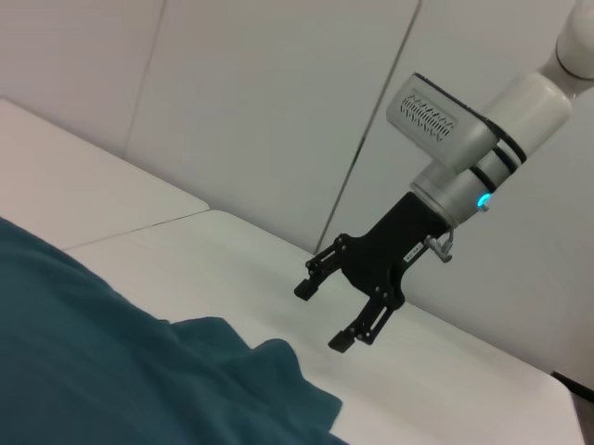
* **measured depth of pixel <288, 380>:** 51.7 cm
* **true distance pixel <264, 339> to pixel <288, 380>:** 8.6 cm
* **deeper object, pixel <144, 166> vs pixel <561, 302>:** Pixel <144, 166>
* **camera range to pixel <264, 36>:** 87.6 cm
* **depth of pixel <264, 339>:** 59.5 cm
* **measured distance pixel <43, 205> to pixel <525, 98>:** 55.4 cm
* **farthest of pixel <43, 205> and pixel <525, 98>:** Pixel <43, 205>
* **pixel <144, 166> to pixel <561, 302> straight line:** 70.1 cm
